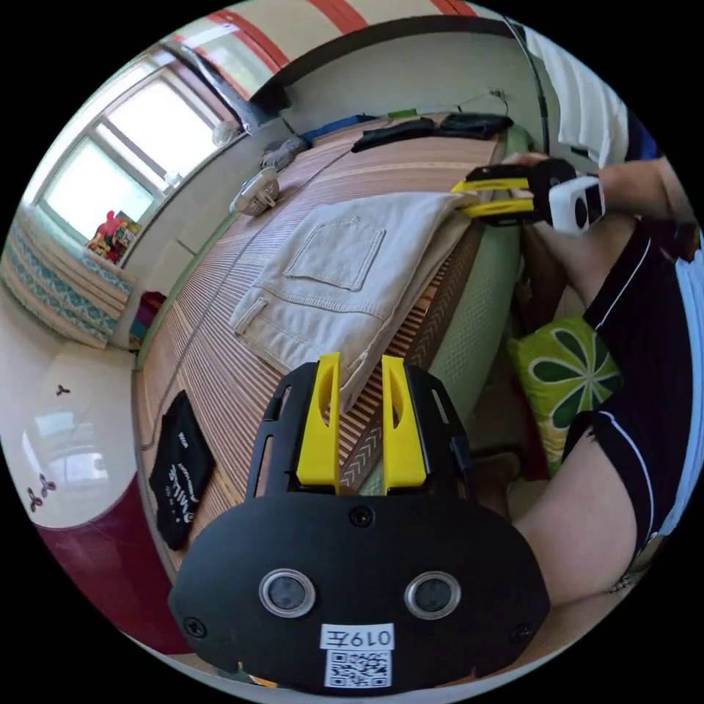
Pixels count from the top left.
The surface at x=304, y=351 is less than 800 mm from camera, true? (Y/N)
Y
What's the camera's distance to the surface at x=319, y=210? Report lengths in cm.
Approximately 45.6 cm
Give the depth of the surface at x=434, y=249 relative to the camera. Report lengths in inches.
Approximately 13.5 in
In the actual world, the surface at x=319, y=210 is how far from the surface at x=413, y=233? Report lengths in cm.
Approximately 29.2 cm
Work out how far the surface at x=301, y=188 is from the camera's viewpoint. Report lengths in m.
Approximately 0.869 m
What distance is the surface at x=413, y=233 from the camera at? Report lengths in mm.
Approximately 316 mm
